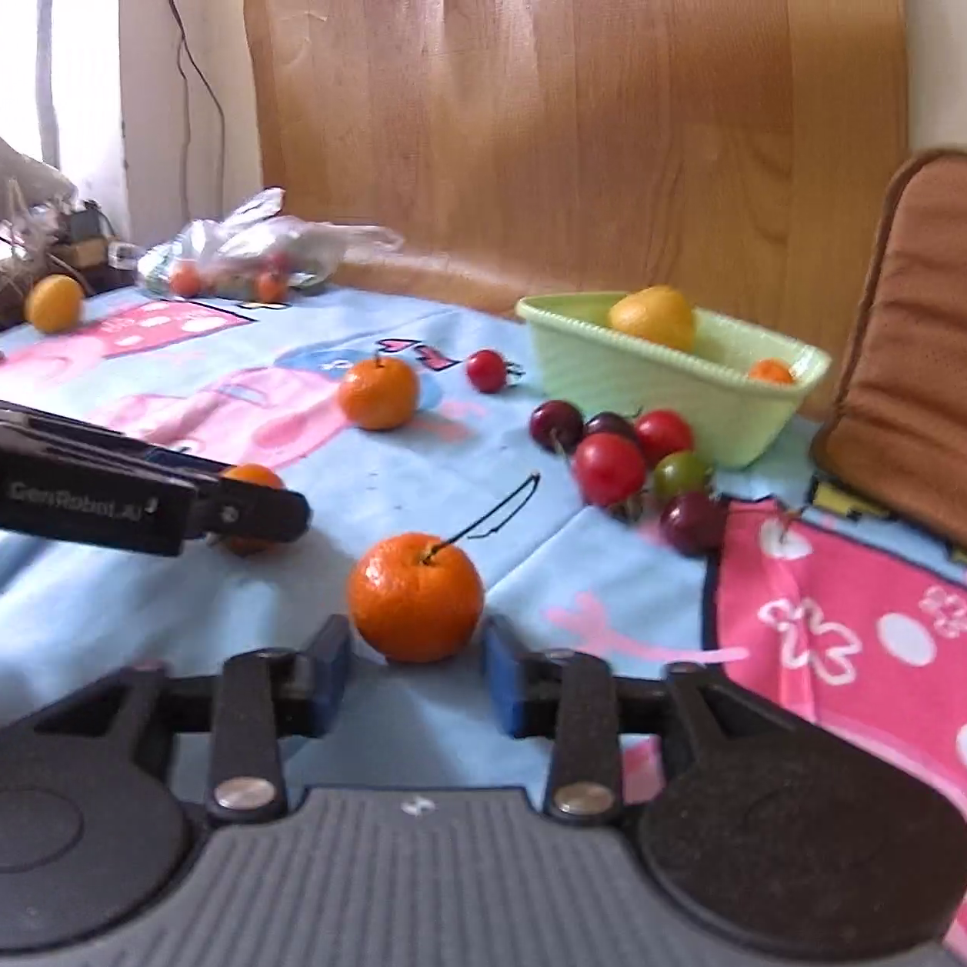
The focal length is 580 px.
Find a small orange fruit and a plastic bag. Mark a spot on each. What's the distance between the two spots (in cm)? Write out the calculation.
Small orange fruit: at (412, 598), depth ≈ 14.1 cm
Plastic bag: at (258, 241), depth ≈ 53.4 cm
Difference in the image plane ≈ 33.0 cm
Depth difference = 53.4 - 14.1 = 39.3 cm
Straight-line distance = √(difference in the image plane² + depth difference²) = √(33.0² + 39.3²) = 51.3 cm
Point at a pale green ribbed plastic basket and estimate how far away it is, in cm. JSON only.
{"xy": [591, 366], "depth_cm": 28.8}
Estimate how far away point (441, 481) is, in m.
0.250
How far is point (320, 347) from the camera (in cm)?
40.8
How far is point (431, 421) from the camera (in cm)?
30.0
